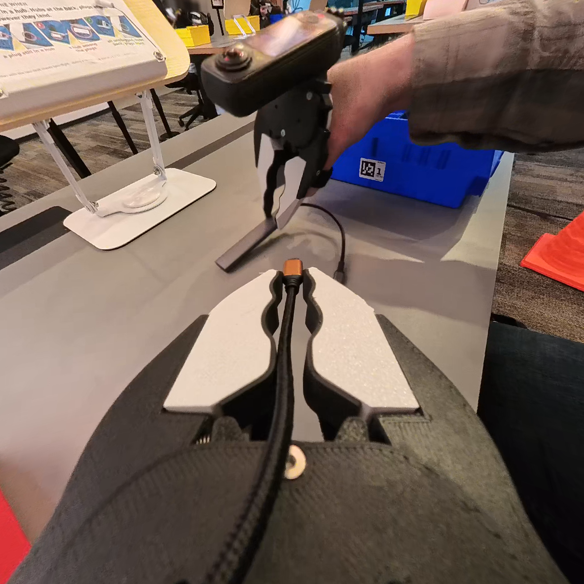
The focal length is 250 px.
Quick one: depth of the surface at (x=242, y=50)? The depth is 0.168 m.
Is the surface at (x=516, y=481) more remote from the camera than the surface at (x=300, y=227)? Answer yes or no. No.
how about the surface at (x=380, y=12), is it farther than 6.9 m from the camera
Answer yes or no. No.
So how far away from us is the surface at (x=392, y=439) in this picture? The surface at (x=392, y=439) sits about 0.056 m away.
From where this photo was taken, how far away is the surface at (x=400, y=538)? Looks like 0.040 m.
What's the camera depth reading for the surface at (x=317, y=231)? 0.343 m, roughly.
